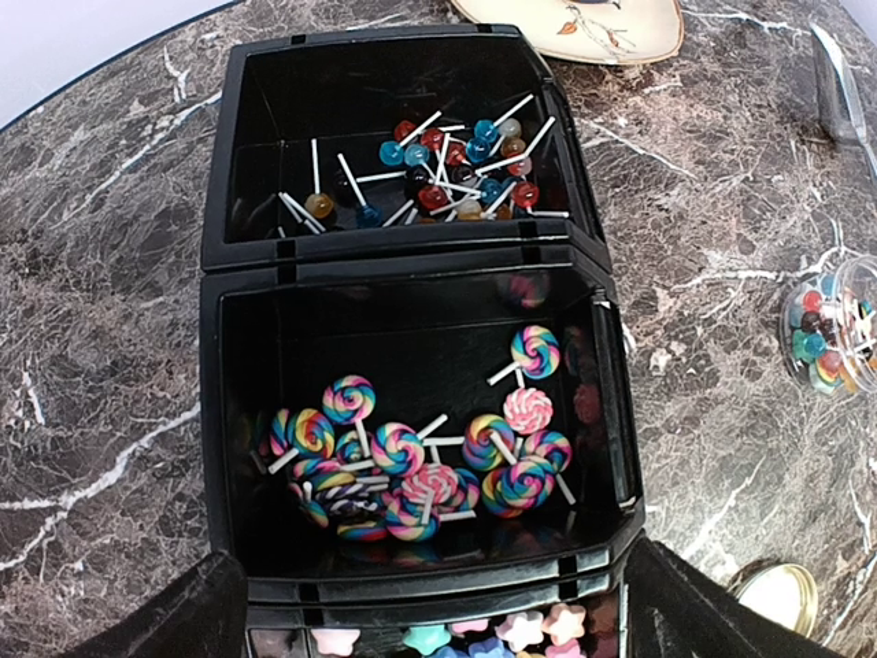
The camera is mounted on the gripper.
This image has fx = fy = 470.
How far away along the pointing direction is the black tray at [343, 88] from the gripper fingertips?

19.2 centimeters ahead.

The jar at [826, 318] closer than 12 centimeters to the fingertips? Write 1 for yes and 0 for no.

0

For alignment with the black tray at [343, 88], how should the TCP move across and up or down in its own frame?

It's 4.8 centimeters left and 11.2 centimeters up.

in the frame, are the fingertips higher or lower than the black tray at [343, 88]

The fingertips are lower in the frame.

